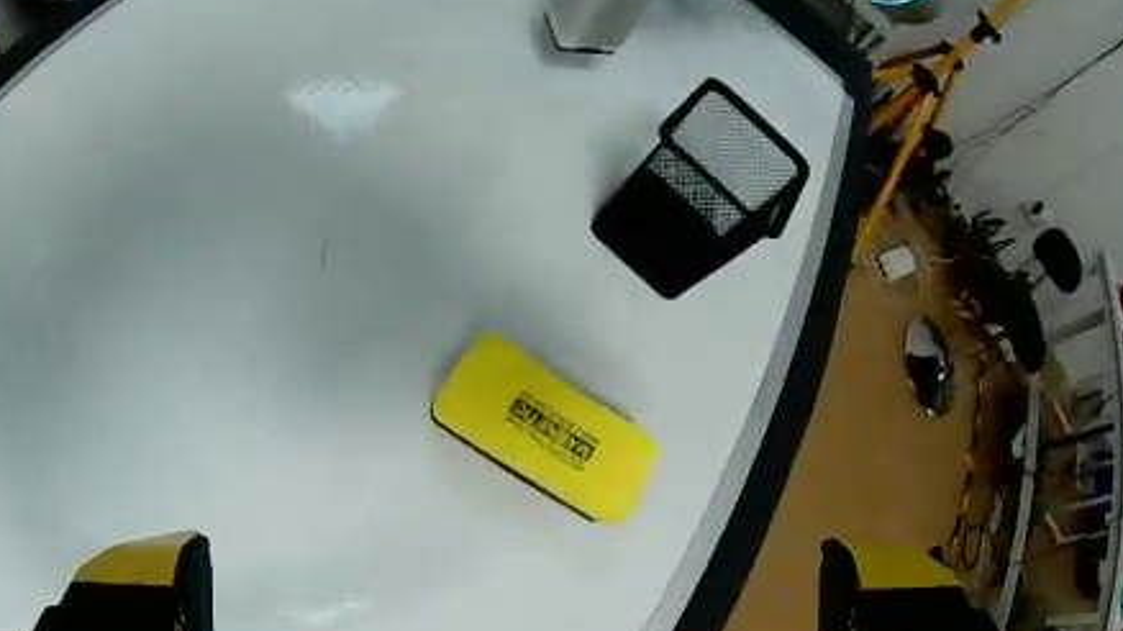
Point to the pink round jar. No pink round jar visible
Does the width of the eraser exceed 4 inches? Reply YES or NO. NO
